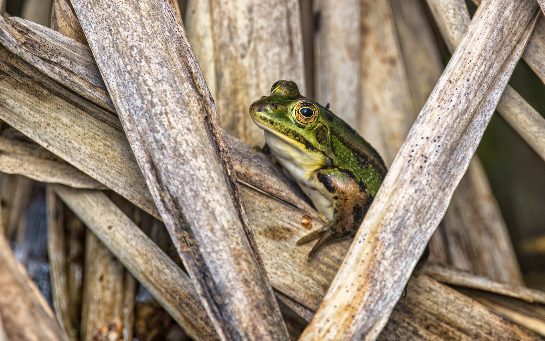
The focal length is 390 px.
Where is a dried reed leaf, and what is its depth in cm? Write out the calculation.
Location: (477, 231)
Endpoints: (472, 157), (492, 279)
Span in the image = √((492 - 472)² + (279 - 157)²) = 124 px
True span ≈ 3.8 cm
Distance from the camera = focal length × true span / span in the image = 390 × 3.8 / 124 = 12.0 cm
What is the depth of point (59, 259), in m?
0.10
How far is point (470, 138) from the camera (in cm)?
7.3
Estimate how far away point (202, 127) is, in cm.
6.8
